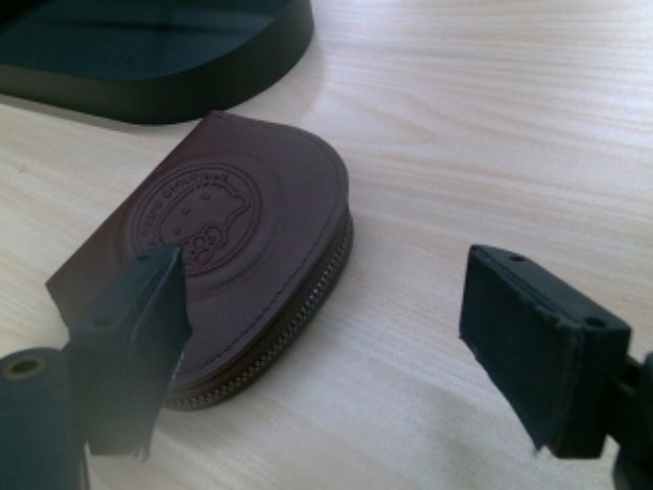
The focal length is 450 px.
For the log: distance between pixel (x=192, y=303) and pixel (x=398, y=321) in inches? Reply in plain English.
Best guess: 2.7 in.
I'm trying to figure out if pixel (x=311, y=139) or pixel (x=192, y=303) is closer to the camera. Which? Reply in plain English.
Pixel (x=192, y=303) sits closer.
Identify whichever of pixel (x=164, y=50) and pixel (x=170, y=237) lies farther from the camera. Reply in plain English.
That would be pixel (x=164, y=50).
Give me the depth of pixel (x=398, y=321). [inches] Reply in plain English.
Pixel (x=398, y=321) sits about 6.1 in away.
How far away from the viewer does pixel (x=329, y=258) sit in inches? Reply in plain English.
About 5.8 in.
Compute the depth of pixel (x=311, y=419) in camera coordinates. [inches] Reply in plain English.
The camera is 5.5 in from pixel (x=311, y=419).
